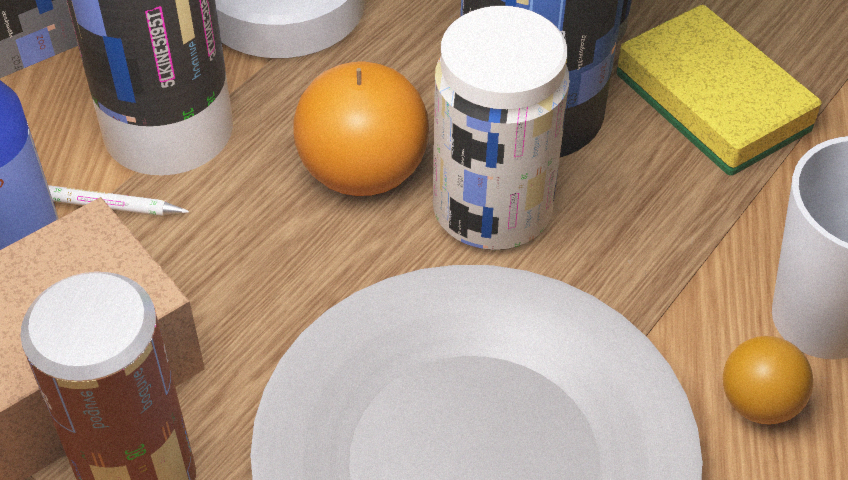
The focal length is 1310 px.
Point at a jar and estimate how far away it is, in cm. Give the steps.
Location: (498, 126)
Edge pixels: (434, 125), (562, 129)
Size in the image = √((562 − 434)² + (129 − 125)²) = 128 px
Actual size ≈ 6.4 cm
Distance = focal length × actual size / size in the image = 1310 × 6.4 / 128 = 65.5 cm
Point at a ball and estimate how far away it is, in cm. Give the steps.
Location: (767, 380)
Edge pixels: (723, 380), (812, 380)
Size in the image = 812 − 723 = 89 px
Actual size ≈ 4.1 cm
Distance = focal length × actual size / size in the image = 1310 × 4.1 / 89 = 60.3 cm
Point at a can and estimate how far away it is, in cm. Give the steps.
Location: (107, 379)
Edge pixels: (44, 400), (169, 368)
Size in the image = √((169 − 44)² + (400 − 368)²) = 129 px
Actual size ≈ 5.1 cm
Distance = focal length × actual size / size in the image = 1310 × 5.1 / 129 = 51.8 cm
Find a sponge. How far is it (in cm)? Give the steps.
Location: (717, 89)
Edge pixels: (653, 28), (783, 146)
Size in the image = √((783 − 653)² + (146 − 28)²) = 176 px
Actual size ≈ 10.6 cm
Distance = focal length × actual size / size in the image = 1310 × 10.6 / 176 = 78.9 cm
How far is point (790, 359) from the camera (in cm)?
62.0
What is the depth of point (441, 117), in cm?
65.2
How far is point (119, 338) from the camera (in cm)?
51.1
